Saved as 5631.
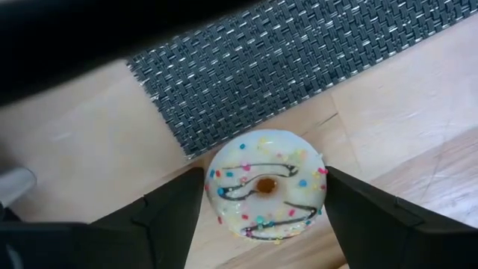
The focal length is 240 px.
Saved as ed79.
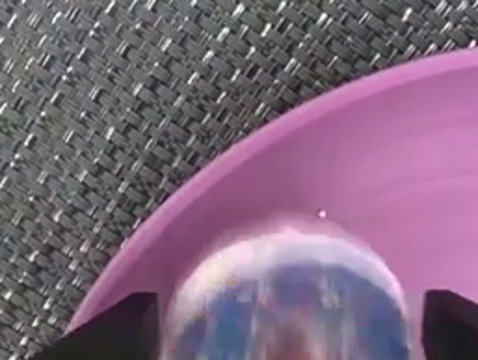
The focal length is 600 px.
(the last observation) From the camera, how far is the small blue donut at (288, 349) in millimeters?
101

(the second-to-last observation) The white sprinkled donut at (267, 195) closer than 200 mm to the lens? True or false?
true

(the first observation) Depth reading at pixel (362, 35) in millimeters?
88

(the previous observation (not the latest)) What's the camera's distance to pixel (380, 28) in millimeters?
87

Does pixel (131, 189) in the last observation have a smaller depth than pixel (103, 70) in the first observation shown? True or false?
false

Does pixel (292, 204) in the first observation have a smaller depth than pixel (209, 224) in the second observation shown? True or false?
true

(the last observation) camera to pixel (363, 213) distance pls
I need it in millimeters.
117

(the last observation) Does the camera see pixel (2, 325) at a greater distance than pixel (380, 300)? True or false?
true

